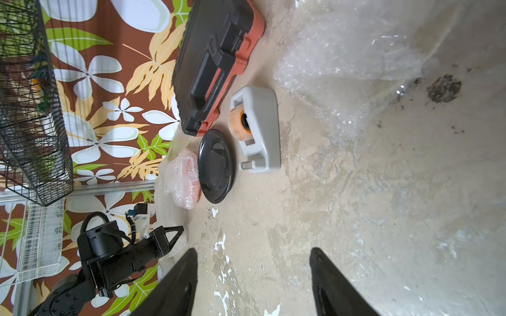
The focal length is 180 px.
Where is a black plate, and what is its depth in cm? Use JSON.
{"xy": [215, 154], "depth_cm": 39.7}
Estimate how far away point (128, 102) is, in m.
0.525
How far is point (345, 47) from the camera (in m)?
0.156
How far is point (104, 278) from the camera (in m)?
0.359
